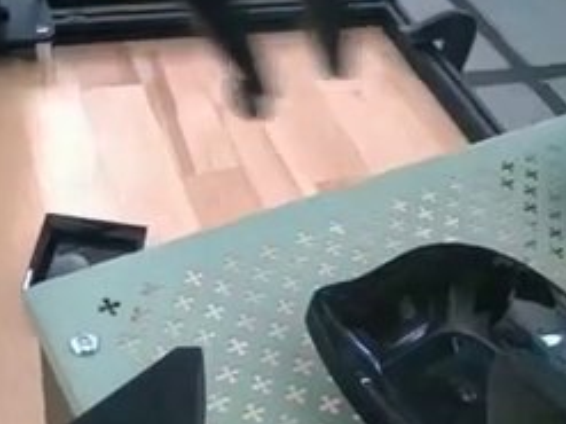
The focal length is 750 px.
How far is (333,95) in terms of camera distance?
620mm

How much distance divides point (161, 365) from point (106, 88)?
0.509 metres

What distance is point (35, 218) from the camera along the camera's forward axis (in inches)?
18.48

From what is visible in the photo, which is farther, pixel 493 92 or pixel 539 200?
pixel 493 92

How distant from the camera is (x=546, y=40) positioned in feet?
8.142

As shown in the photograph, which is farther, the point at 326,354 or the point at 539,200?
the point at 539,200

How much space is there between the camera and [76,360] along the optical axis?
0.230 m

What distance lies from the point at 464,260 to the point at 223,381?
0.090 metres

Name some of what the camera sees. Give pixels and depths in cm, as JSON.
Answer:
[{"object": "round plate", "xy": [447, 370], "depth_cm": 23.4}]

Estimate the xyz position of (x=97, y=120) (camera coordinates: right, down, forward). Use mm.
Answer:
(-136, -67, 549)

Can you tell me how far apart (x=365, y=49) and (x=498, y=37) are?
1907mm

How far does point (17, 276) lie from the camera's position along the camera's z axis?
43.6 centimetres

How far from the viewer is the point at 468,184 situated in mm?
331

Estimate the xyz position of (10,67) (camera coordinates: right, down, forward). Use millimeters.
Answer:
(-209, -110, 574)

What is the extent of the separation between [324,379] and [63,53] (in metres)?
0.442

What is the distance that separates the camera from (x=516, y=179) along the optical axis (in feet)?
1.117

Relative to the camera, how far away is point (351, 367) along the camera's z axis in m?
0.216

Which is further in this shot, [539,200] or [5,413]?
[5,413]
